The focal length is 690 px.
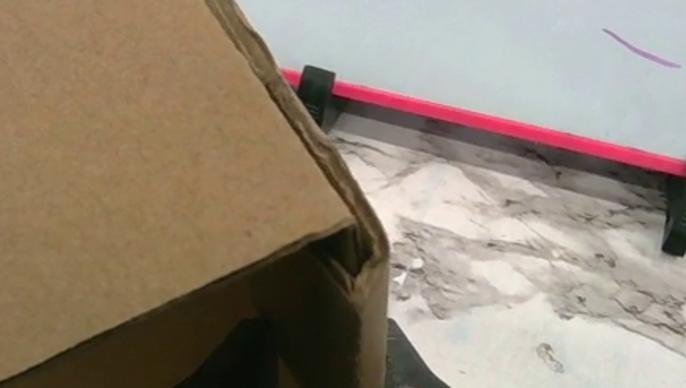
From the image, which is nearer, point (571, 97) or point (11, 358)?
point (11, 358)

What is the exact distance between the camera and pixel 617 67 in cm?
25.3

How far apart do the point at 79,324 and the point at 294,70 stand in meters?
0.243

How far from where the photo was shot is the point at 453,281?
10.21 inches

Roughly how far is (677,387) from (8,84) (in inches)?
9.28

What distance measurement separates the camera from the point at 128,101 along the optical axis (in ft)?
0.213

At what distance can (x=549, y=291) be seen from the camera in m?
0.255

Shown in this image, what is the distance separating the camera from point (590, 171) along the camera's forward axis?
288 mm

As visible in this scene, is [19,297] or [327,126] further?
[327,126]

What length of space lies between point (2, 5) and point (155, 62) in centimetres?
1.9

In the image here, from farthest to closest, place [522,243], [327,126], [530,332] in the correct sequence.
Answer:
[327,126] → [522,243] → [530,332]

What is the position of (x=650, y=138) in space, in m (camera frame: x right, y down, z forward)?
(0.114, -0.020, 0.253)

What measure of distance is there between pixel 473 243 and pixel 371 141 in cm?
6.6

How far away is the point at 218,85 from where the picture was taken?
0.066 meters

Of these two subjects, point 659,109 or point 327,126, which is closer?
point 659,109

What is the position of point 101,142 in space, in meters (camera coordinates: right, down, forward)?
(-0.022, -0.005, 0.063)

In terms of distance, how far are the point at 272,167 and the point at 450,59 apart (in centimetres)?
22.0

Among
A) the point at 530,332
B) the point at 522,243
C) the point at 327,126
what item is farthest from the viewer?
the point at 327,126

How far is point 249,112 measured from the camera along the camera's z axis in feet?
0.210

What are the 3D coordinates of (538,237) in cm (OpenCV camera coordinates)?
(7.7, 1.7, 26.9)

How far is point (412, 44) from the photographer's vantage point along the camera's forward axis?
0.896ft

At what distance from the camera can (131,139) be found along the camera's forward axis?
6.3cm

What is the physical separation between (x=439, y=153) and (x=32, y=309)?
25.2 centimetres
